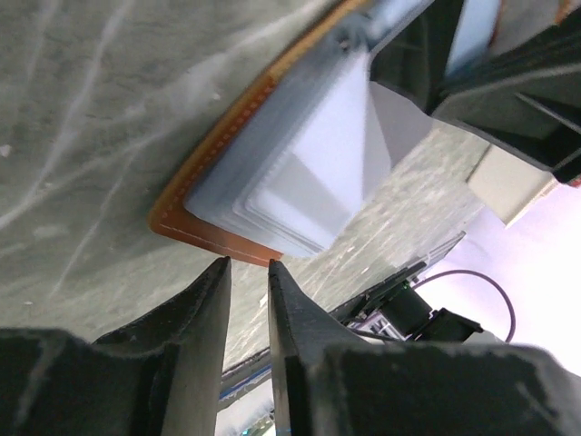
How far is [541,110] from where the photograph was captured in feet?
0.616

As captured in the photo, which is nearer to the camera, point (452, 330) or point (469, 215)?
point (452, 330)

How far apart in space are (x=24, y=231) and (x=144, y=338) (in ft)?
0.162

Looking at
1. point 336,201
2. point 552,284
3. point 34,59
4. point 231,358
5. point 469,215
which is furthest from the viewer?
point 552,284

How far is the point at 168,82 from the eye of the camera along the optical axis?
0.093 meters

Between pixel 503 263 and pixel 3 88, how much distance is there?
841 mm

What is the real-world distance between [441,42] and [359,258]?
232mm

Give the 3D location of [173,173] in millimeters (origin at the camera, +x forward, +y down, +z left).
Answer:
(117, -14, 35)

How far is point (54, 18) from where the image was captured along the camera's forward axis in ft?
0.219

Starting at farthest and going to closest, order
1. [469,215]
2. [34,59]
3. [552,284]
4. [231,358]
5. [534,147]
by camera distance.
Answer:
[552,284] > [469,215] > [231,358] > [534,147] > [34,59]

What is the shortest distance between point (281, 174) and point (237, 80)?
29 mm

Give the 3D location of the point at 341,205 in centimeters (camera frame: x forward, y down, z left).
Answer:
(16.5, -0.5, -2.1)

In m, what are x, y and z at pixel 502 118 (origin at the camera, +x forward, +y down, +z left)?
(0.188, -0.046, -0.098)

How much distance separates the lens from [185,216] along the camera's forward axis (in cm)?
12.6

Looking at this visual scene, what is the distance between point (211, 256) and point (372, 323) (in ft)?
1.559

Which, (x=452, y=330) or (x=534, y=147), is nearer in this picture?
(x=534, y=147)

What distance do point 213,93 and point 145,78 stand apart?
0.021m

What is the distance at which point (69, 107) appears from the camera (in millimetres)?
80

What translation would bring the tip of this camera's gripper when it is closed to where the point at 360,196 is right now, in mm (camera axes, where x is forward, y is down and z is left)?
(26, -28, -46)

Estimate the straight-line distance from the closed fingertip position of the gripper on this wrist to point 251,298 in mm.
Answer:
101

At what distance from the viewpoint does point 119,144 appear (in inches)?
3.77

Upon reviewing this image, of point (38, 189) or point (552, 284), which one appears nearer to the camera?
point (38, 189)

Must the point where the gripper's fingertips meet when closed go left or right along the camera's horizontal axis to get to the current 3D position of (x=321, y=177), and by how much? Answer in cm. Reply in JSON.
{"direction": "right", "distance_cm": 2.7}

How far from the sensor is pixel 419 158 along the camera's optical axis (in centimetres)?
26.5

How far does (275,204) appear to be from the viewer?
124mm

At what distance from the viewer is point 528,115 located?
0.620ft

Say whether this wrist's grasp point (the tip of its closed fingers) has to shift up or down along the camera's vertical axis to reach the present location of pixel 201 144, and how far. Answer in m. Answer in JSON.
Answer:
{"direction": "up", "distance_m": 0.040}
